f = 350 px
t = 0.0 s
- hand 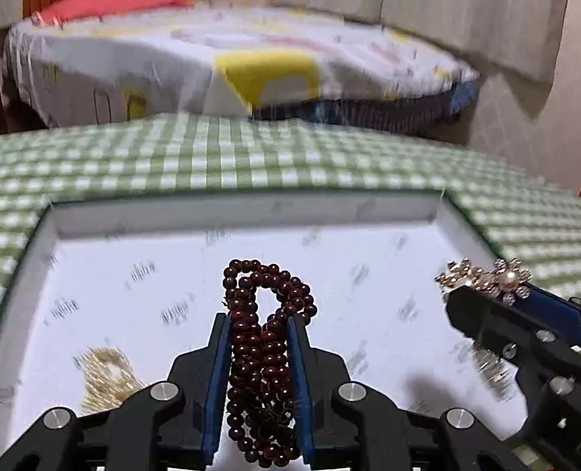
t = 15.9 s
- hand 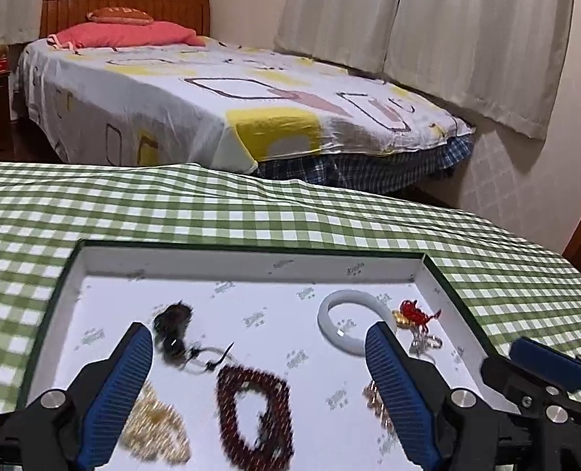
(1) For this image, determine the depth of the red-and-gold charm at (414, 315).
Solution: About 295 millimetres from the camera.
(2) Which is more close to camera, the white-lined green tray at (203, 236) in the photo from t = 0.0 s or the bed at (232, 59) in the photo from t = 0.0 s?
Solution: The white-lined green tray, it seems.
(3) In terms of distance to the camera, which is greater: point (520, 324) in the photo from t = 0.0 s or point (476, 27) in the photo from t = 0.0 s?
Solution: That's point (476, 27) in the photo from t = 0.0 s.
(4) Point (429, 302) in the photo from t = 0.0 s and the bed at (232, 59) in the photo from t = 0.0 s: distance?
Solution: They're about 439 millimetres apart.
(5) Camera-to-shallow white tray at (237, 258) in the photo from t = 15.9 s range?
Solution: Close to 296 millimetres.
